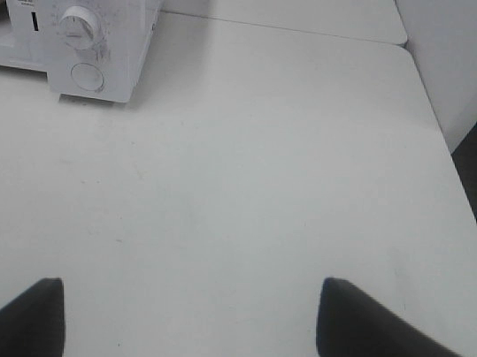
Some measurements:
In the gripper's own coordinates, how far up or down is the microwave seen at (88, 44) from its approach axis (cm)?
Up: 5.5cm.
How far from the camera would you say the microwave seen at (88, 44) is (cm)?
44.2cm.
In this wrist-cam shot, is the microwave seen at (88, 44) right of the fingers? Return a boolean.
False
